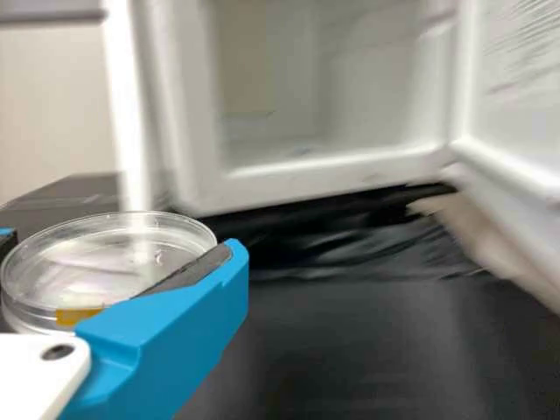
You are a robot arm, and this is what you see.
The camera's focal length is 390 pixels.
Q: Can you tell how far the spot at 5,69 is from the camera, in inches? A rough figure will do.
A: 40 inches
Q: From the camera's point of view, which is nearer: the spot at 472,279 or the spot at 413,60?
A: the spot at 472,279
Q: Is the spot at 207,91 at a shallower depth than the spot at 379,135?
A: yes
